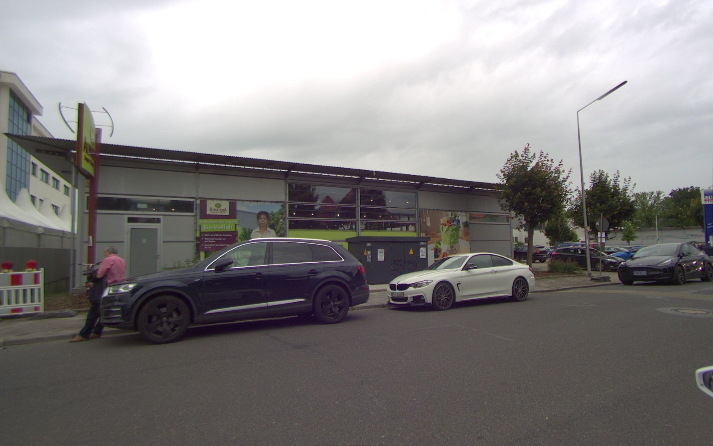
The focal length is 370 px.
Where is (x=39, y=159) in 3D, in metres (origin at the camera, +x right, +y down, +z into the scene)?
(-12.71, -2.53, 14.55)

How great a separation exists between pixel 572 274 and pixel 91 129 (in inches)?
790

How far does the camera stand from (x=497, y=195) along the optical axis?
799 inches

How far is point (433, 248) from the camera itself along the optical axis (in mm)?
20678

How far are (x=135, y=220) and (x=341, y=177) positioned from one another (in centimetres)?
898

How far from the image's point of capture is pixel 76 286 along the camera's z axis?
42.2 ft

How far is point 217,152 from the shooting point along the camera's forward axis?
602 inches

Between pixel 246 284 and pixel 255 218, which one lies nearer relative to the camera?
pixel 246 284

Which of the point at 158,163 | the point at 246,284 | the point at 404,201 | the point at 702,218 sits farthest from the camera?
the point at 702,218

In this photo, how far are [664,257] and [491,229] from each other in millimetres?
9740

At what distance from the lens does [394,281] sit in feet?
30.4

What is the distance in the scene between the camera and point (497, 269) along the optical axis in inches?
393

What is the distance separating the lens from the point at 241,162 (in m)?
15.6

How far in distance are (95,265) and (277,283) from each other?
3268mm

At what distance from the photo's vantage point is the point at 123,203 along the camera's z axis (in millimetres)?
13746

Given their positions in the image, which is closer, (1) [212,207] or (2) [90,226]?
(2) [90,226]

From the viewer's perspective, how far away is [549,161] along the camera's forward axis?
20.2m

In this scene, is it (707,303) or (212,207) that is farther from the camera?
(212,207)

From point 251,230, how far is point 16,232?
10.7 meters

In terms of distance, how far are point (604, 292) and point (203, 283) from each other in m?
10.6

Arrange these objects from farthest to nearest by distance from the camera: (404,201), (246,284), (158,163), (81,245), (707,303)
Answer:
1. (404,201)
2. (158,163)
3. (81,245)
4. (707,303)
5. (246,284)

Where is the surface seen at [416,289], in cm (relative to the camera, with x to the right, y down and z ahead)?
(137, 147, 877)

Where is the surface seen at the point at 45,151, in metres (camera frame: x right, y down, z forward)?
(-11.40, -2.59, 13.26)
